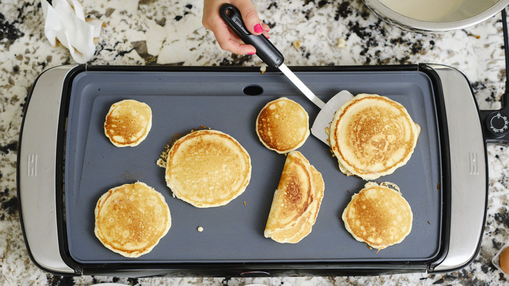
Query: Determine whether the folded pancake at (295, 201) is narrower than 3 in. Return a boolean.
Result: true
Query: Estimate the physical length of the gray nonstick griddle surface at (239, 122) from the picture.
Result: 20.4 in
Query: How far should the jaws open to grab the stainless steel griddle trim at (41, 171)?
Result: 2.2 in
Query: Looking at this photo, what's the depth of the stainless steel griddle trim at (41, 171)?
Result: 22.2 in
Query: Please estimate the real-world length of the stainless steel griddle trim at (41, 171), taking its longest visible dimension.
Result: 10.2 in
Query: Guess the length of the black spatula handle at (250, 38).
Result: 4.2 in
